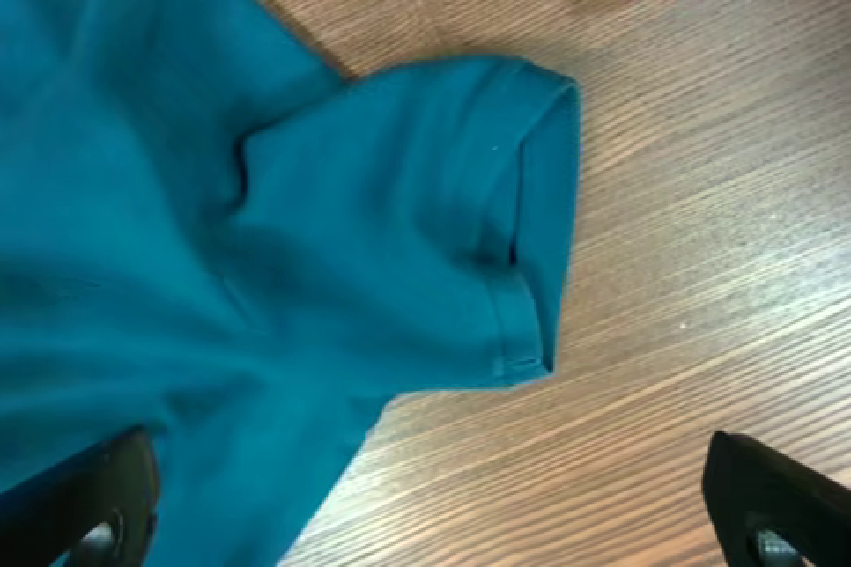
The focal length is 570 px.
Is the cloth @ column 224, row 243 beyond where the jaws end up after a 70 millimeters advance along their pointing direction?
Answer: yes
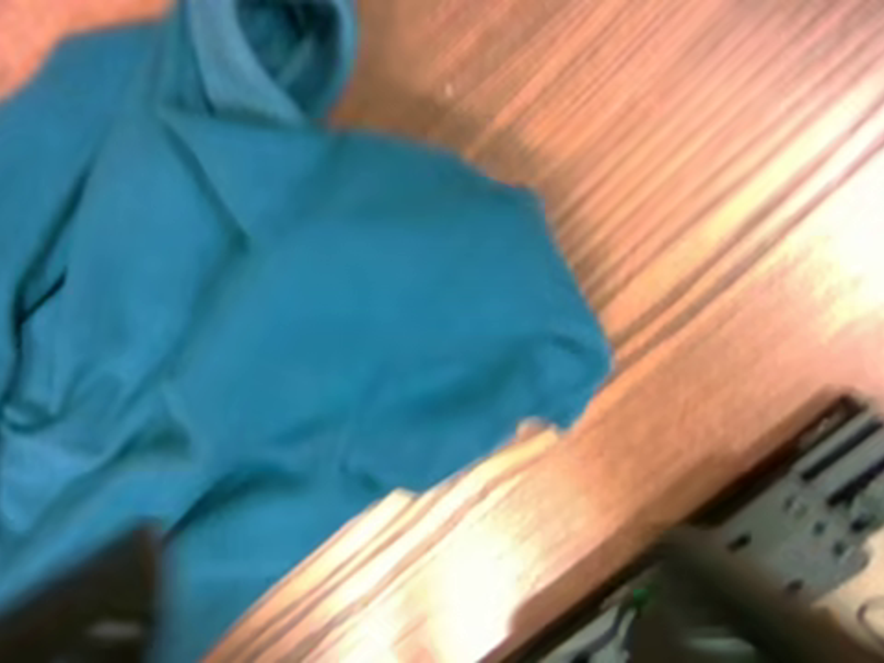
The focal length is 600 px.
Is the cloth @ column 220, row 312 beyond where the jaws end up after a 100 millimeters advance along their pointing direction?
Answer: yes
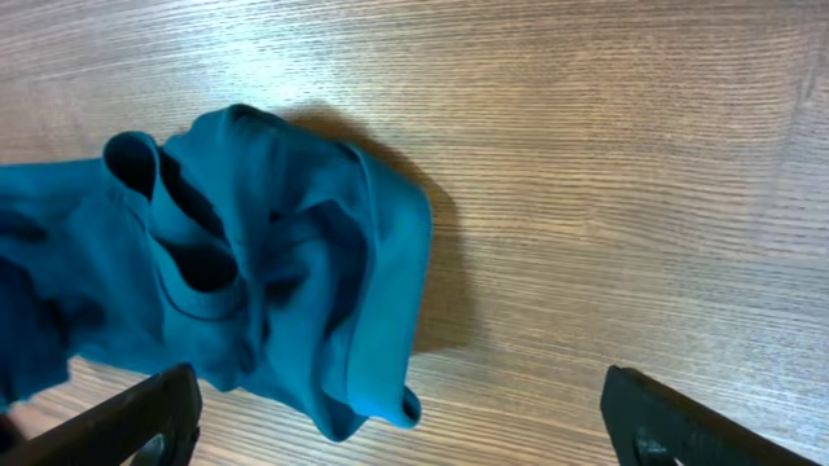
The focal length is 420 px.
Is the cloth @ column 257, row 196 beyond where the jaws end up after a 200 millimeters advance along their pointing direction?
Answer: no
